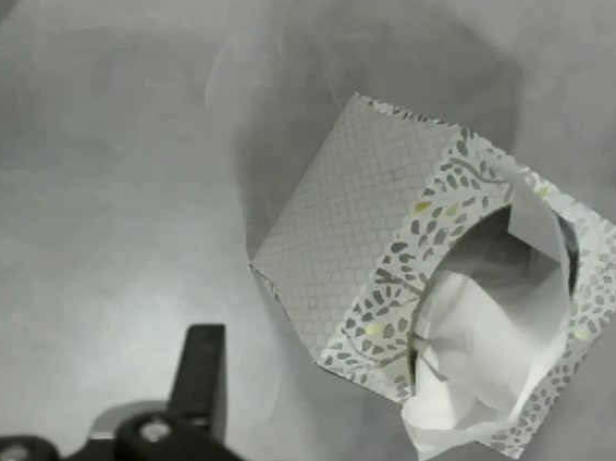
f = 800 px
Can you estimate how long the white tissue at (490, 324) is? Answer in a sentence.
I'd say 0.109 m.

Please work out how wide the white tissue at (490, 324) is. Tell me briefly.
The white tissue at (490, 324): about 0.055 m.

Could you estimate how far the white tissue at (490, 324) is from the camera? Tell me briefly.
Estimated at 0.294 m.

